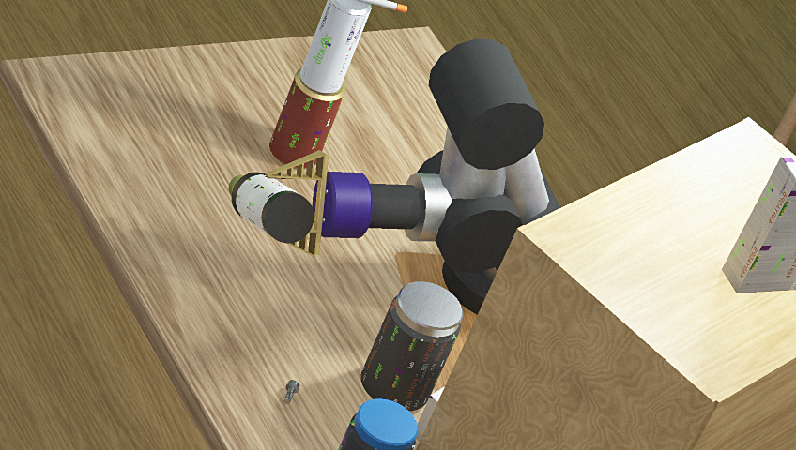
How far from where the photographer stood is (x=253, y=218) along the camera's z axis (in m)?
3.33

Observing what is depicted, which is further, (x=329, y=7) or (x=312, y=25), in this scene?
(x=312, y=25)

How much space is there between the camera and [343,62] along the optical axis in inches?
140.18

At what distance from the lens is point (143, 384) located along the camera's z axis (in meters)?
4.67

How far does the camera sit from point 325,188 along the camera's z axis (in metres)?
3.40

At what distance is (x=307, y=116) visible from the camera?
3.61m

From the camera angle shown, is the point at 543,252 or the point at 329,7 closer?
the point at 543,252

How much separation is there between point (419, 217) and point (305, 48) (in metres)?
0.51

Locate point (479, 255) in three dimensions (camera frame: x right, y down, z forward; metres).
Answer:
(0.096, 0.036, 3.453)

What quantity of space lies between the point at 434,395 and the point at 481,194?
252 mm

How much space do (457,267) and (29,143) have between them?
1732 millimetres

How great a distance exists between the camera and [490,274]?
355.7 centimetres

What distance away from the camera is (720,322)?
116.29 inches

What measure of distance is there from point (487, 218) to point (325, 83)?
12.03 inches

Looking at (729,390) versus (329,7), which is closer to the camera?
(729,390)

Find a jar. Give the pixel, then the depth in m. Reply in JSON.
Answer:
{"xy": [412, 345], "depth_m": 3.318}

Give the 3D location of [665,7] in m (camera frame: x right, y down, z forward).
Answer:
(0.549, -0.448, 5.973)

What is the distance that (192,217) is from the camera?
3.53 m
